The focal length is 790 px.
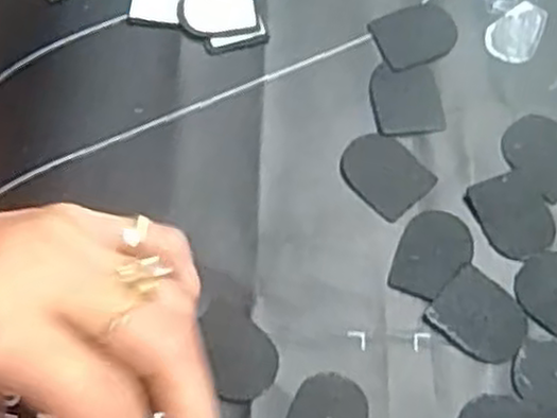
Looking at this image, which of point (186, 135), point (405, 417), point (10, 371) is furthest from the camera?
point (186, 135)

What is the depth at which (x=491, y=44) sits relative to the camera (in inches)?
13.27

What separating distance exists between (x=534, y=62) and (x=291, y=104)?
0.105 metres

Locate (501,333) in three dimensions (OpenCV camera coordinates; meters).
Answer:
(0.082, 0.046, 0.296)

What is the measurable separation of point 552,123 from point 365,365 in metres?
0.126

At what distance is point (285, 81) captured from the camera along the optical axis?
0.330 metres

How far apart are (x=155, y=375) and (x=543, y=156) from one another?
0.628ft

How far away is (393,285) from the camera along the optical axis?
0.303 meters

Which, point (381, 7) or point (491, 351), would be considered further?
point (381, 7)

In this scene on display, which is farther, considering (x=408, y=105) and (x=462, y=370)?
(x=408, y=105)

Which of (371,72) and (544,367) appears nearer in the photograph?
(544,367)

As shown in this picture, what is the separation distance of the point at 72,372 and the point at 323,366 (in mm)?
120

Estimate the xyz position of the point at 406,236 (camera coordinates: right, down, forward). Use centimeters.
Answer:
(5.0, 1.0, 30.8)

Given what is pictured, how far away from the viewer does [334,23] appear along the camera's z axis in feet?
1.113

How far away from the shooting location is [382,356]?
29.5cm

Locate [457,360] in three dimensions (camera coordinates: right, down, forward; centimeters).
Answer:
(6.6, 5.5, 29.4)

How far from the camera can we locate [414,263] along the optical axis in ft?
0.998

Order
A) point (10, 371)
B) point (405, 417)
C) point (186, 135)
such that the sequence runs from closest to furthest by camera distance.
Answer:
point (10, 371)
point (405, 417)
point (186, 135)

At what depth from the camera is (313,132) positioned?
32.3 centimetres

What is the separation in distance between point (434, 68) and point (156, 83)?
4.63 inches

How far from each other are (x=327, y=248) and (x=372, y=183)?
0.033 meters

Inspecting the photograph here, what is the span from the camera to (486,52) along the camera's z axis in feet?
1.105

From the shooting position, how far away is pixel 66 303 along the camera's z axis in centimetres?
19.6
